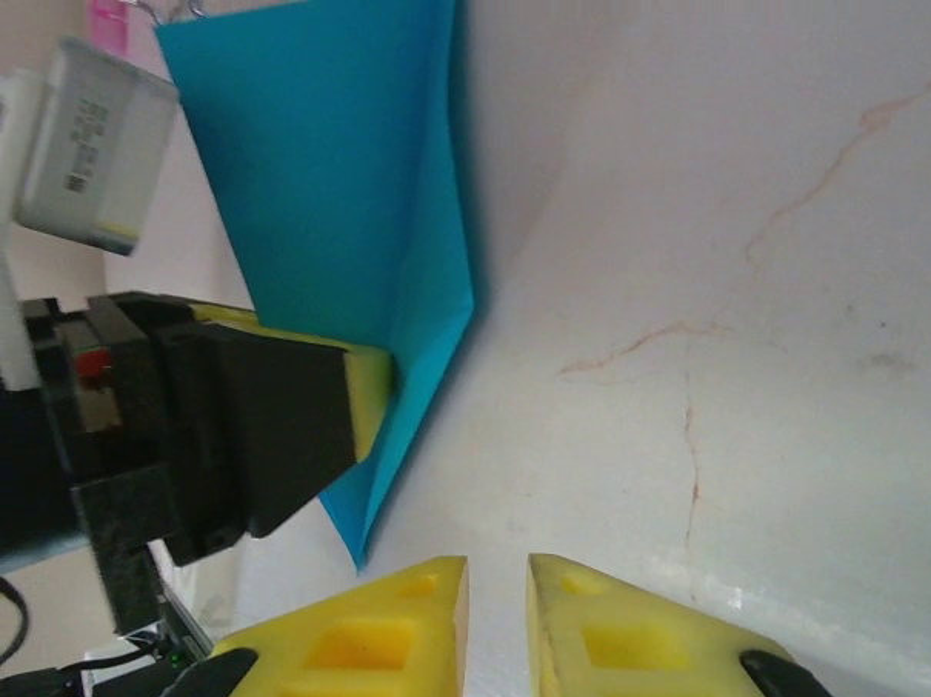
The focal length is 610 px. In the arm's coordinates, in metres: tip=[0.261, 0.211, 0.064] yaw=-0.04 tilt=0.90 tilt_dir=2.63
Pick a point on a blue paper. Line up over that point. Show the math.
Blue paper: pixel (316, 100)
Where the gripper would land: (685, 509)
Gap right in the picture ≈ -0.098 m
Gap up in the picture ≈ 0.101 m
Picture right, in the arm's axes = (cos(yaw), sin(yaw)) = (cos(-0.04), sin(-0.04)) = (0.999, -0.040)
Picture up, in the arm's axes = (-sin(yaw), cos(yaw)) = (0.040, 0.999)
Move = gap right × picture right + gap up × picture up = -0.098 × (0.999, -0.040) + 0.101 × (0.040, 0.999) = (-0.094, 0.105) m
Target = tip + move = (0.261, 0.211) + (-0.094, 0.105) = (0.167, 0.316) m
Distance to move = √((-0.094)² + 0.105²) = 0.141 m
Lined up already (within 0.02 m)? 0.141 ≥ 0.02, so no
